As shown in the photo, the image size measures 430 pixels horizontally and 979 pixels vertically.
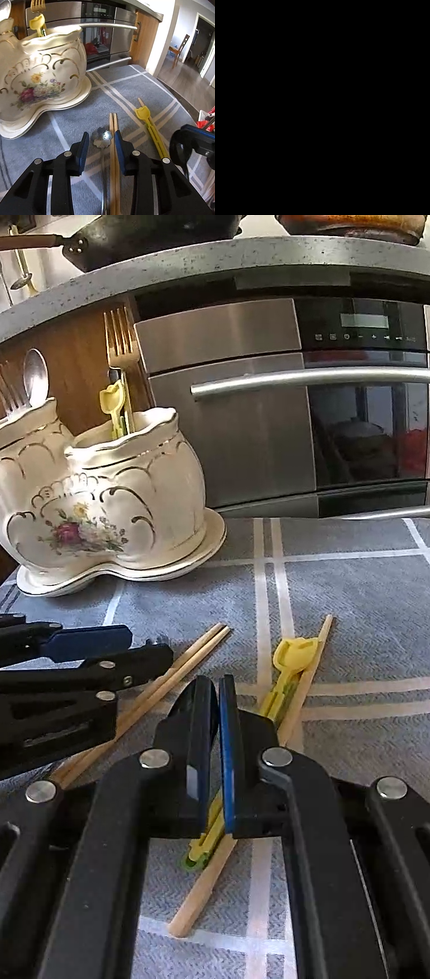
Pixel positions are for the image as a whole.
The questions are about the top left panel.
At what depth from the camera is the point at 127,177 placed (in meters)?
0.107

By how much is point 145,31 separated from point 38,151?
900 mm

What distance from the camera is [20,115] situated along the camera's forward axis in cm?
9.3

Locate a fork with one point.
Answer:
[37, 7]

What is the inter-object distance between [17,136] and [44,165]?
0.265ft

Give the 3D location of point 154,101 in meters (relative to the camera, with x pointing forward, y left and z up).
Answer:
(0.200, -0.100, 0.013)

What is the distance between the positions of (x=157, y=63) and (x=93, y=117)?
1.059 meters

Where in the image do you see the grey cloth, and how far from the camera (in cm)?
(135,85), 22.3 cm

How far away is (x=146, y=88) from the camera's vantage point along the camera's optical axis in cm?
22.4

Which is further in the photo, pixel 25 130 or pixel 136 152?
pixel 25 130

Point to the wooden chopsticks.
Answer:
(113, 148)

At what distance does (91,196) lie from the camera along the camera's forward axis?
85mm

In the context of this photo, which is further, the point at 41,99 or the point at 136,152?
the point at 41,99

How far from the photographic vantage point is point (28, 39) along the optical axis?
0.259 ft

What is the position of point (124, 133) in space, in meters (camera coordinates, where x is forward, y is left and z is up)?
(0.148, -0.027, -0.038)

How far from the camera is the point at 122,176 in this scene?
107 millimetres

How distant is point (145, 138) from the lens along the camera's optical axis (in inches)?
5.75

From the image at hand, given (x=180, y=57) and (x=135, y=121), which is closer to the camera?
(x=135, y=121)

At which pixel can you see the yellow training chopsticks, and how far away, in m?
(150, 127), 0.154 m

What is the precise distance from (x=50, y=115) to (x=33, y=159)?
76mm

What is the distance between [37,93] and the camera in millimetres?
97
